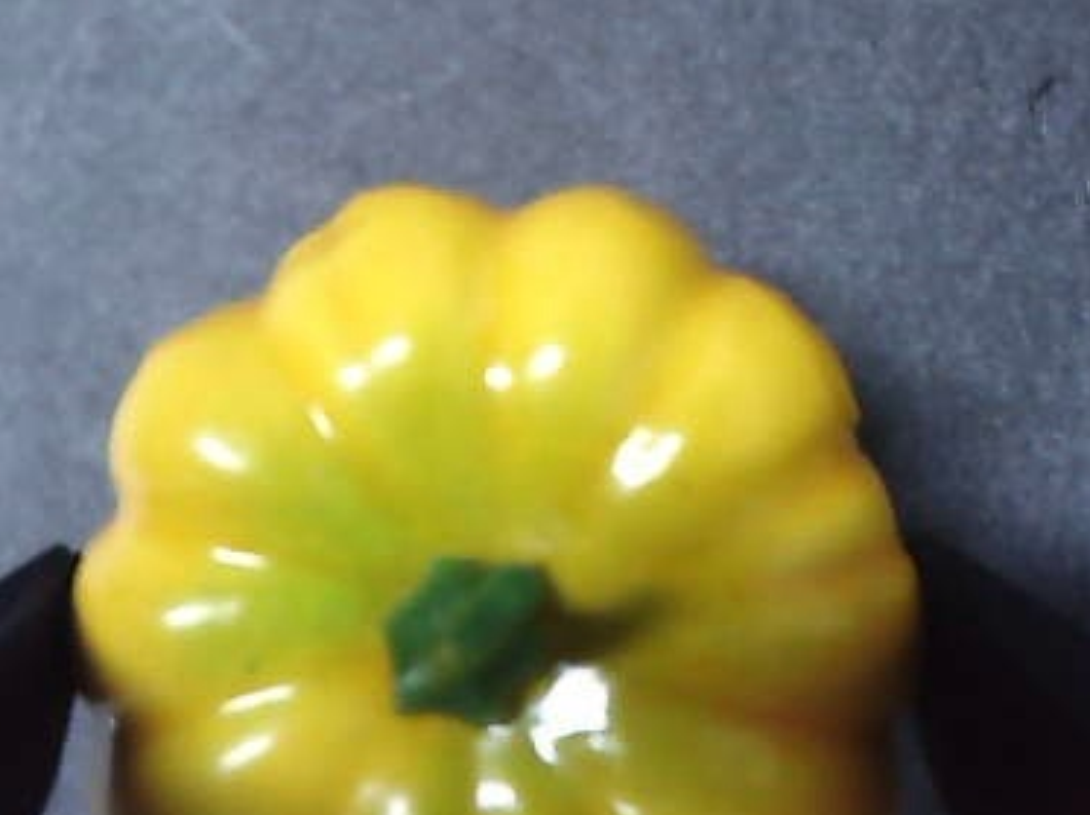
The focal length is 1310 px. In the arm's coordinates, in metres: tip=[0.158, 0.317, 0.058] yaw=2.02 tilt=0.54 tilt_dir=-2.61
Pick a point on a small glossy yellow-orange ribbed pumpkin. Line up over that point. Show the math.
Small glossy yellow-orange ribbed pumpkin: pixel (495, 568)
Going straight down, the gripper lands at: (498, 587)
Gap right in the image: about 0.000 m
Gap up in the image: about 0.003 m
Image right, in the arm's axes = (cos(yaw), sin(yaw)) = (cos(2.02), sin(2.02)) = (-0.434, 0.901)
Image up, in the arm's axes = (-sin(yaw), cos(yaw)) = (-0.901, -0.434)
Move = gap right * image right + gap up * image up = 0.000 * (-0.434, 0.901) + 0.003 * (-0.901, -0.434) = (-0.003, -0.001) m
Target = tip + move = (0.158, 0.317) + (-0.003, -0.001) = (0.155, 0.316) m
Distance to move = sqrt((-0.003)^2 + (-0.001)^2) = 0.003 m
Lined up to begin with (within 0.02 m)? 0.003 < 0.02, so yes
